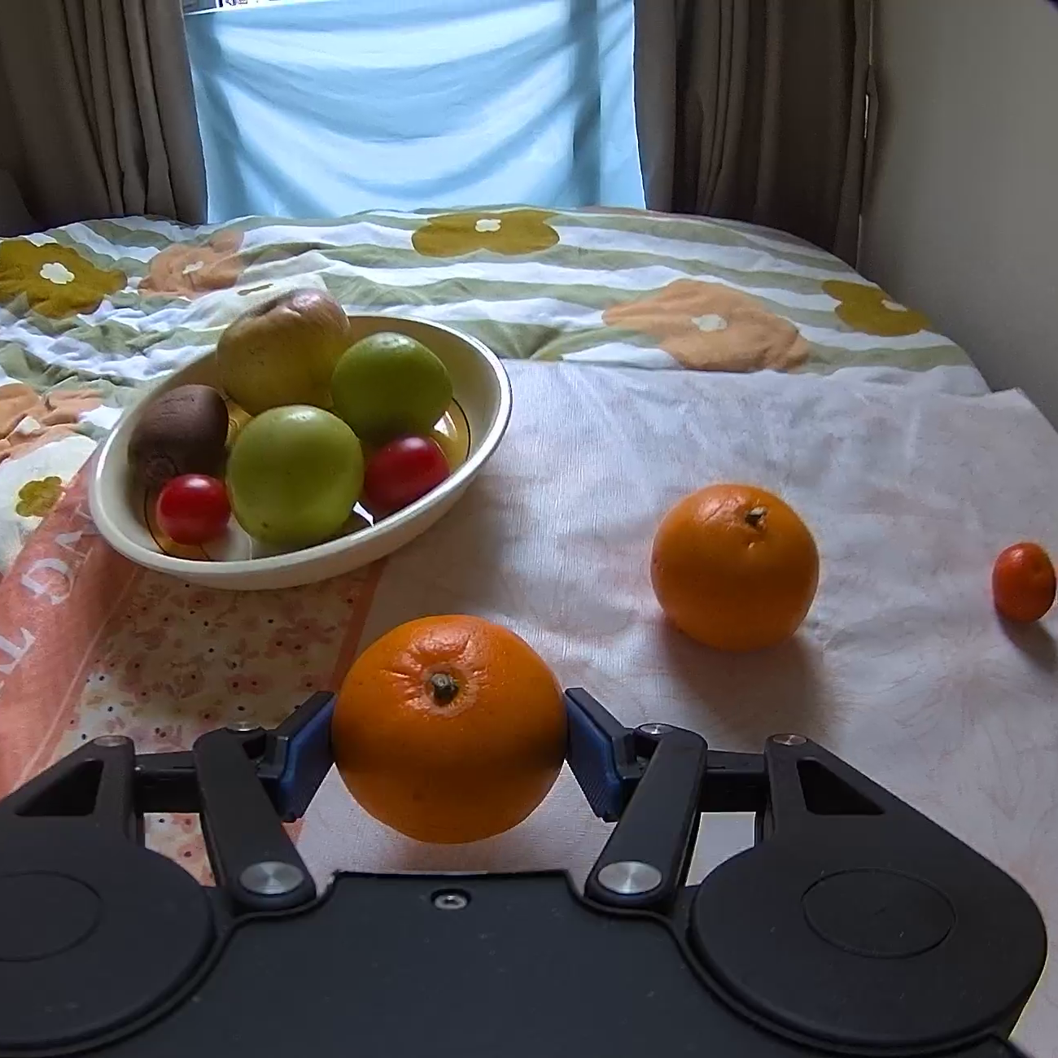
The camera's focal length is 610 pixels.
Tell me the width of the tiny mandarin at column 447, row 718 in the real world. Answer: 2.1 inches
Need depth of the tiny mandarin at column 447, row 718 from the camera. Answer: 4.9 inches
what is distance between the bowl at column 483, row 395 and the tiny mandarin at column 447, row 718 Answer: 7.3 inches
What distance separates the bowl from the camera? Answer: 10.6 inches
